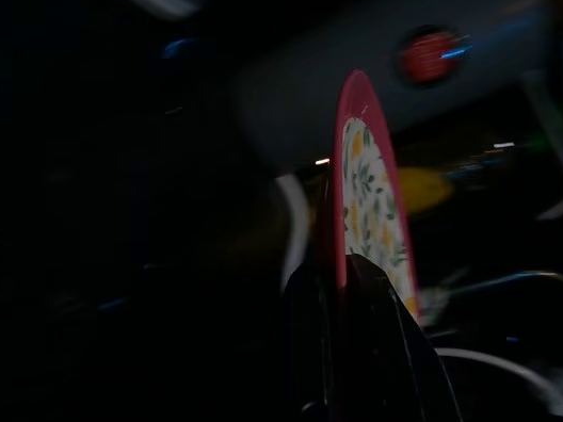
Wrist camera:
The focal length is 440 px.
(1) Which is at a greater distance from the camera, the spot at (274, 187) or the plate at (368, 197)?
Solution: The spot at (274, 187).
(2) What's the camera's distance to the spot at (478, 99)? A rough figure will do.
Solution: ~15 in.
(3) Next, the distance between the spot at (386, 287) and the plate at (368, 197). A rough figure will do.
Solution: ~4 in.
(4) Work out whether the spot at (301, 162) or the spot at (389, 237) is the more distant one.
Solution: The spot at (301, 162).
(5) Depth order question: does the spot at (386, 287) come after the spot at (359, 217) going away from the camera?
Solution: No.
